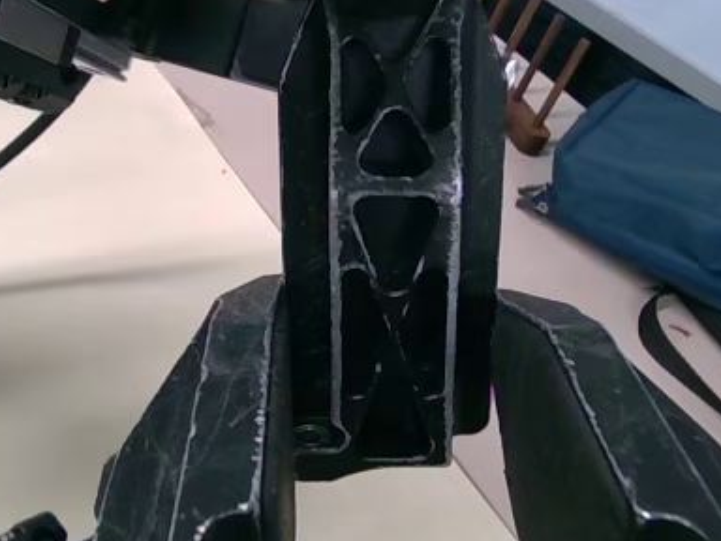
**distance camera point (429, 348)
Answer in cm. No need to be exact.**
9 cm

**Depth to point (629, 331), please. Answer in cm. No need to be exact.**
47 cm

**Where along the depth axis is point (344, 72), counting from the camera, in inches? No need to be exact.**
3 in

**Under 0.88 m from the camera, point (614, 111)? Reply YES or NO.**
YES

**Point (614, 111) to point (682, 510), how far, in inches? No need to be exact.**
22 in

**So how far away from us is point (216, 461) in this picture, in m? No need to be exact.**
0.06 m

